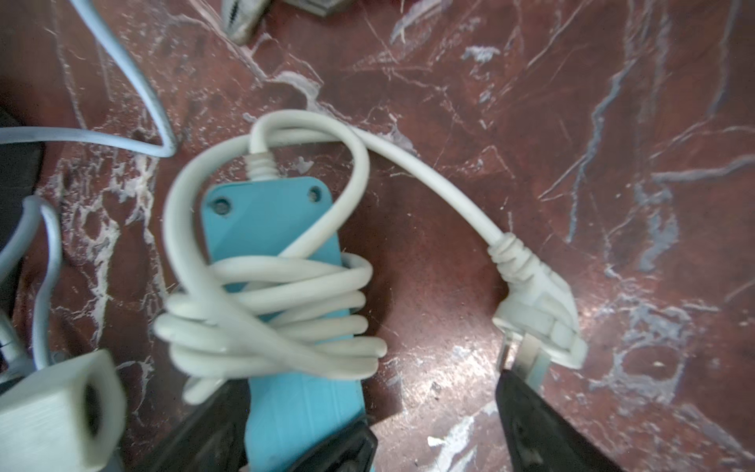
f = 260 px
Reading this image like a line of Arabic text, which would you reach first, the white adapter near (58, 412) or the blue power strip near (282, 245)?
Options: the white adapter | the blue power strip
the blue power strip
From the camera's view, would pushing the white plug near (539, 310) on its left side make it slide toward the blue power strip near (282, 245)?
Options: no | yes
no
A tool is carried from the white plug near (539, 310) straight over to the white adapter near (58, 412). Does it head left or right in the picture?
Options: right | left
left
